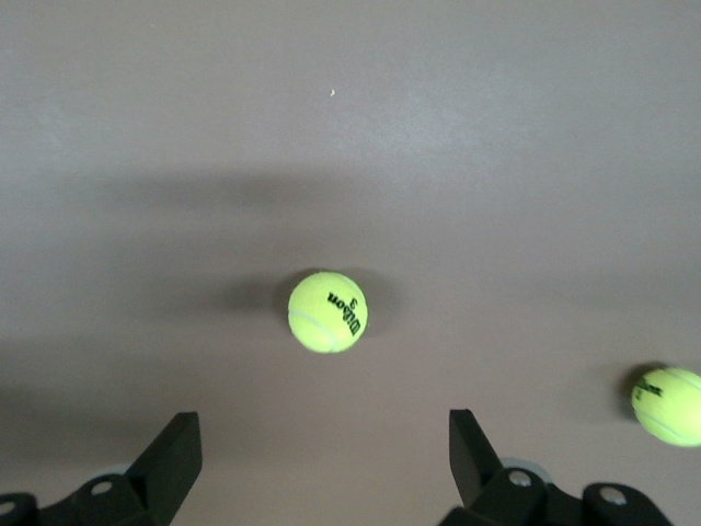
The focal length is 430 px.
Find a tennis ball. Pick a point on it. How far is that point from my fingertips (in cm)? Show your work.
Where the fingertips would meet: pixel (325, 419), depth ≈ 16.4 cm
Tennis ball: pixel (326, 309), depth ≈ 33.6 cm
Forward = object depth − fingertip depth = 33.6 − 16.4 = 17.2 cm
Right of the fingertips ≈ -1.0 cm
Down from the fingertips ≈ -2.4 cm
Total distance = √(forward² + right² + down²) = √(17.2² + (-1.0)² + (-2.4)²) = 17.4 cm
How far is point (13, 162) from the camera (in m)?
0.361
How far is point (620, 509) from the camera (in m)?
0.091
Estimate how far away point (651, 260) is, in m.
0.391
